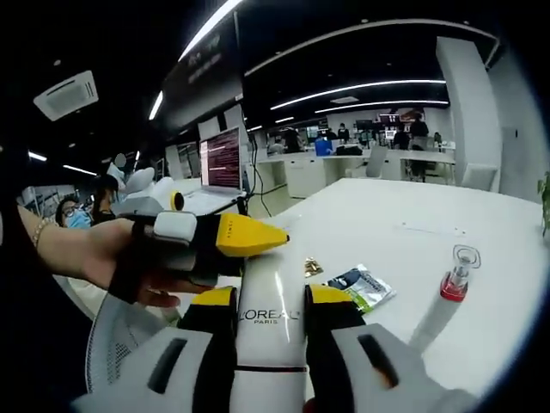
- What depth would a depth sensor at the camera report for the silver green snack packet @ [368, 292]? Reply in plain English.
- Roughly 0.29 metres.
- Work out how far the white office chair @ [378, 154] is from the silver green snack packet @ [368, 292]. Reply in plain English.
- ~2.11 metres
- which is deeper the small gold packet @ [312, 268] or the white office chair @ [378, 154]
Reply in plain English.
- It's the white office chair.
